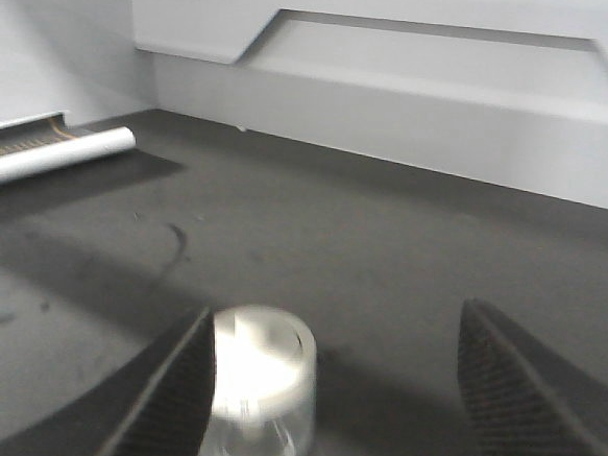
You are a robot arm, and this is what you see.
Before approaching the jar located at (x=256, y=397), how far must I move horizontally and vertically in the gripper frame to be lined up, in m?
Left by 0.043 metres, down by 0.135 metres

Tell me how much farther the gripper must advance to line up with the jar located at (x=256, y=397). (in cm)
~13.9 centimetres

